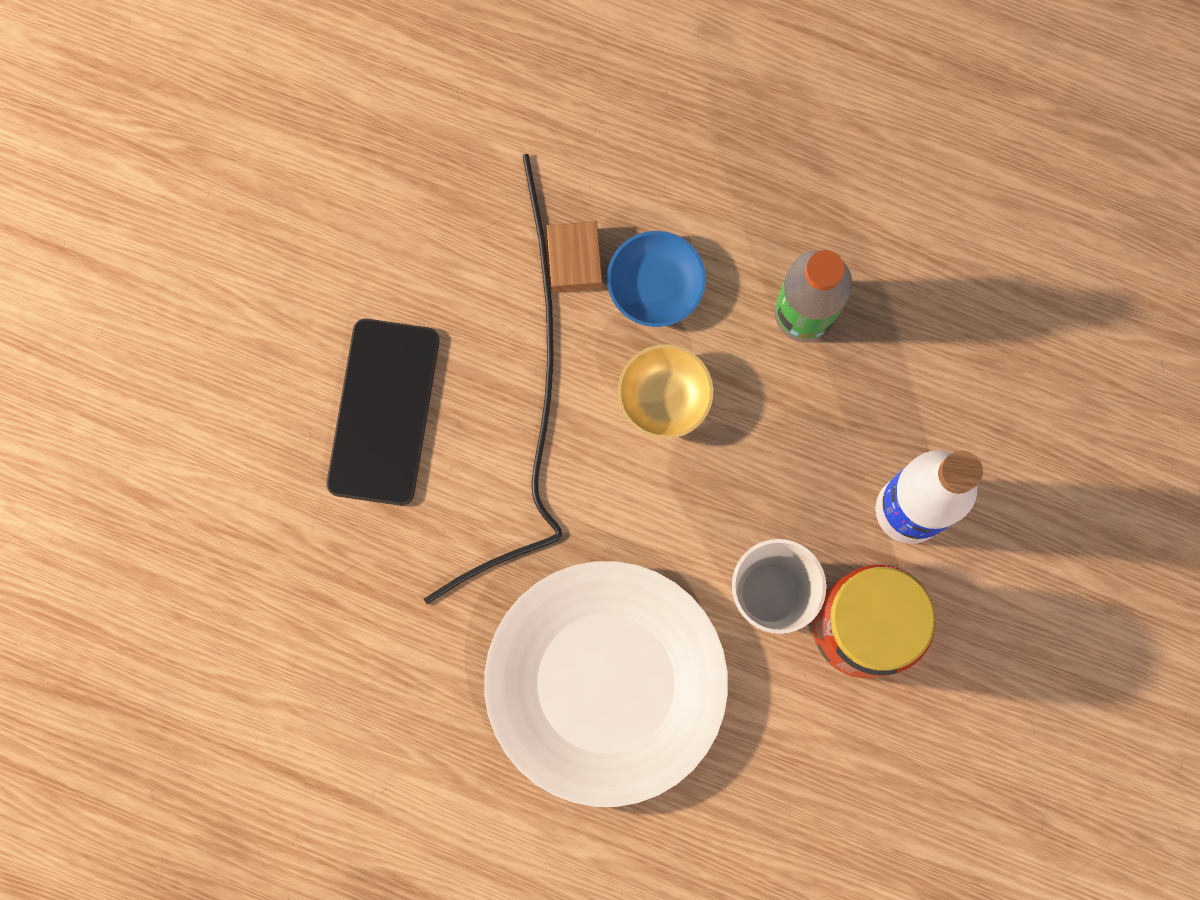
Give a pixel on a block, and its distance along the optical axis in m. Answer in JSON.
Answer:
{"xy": [574, 257], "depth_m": 1.532}

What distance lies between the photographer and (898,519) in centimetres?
143.5

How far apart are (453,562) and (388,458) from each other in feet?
0.350

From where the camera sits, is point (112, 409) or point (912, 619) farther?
point (112, 409)

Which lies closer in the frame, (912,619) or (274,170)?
(912,619)

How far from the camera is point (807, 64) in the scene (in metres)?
1.583

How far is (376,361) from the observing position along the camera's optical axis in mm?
1534

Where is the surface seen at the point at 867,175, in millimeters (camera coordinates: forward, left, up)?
(1566, -240, 246)

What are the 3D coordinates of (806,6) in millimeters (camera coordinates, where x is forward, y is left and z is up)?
(1592, -188, 404)

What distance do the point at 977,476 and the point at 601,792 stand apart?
42.2 centimetres

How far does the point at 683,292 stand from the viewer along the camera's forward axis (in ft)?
5.071

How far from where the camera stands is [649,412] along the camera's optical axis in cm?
152.9

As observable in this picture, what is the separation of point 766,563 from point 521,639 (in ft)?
0.719

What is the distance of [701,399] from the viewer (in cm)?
152.0

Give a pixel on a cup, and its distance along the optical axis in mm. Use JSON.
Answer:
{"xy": [779, 586], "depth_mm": 1505}

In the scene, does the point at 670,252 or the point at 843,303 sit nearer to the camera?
the point at 843,303

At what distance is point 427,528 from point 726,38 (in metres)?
0.519

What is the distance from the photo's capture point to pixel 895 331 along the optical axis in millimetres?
1543

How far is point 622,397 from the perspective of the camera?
1.511 metres
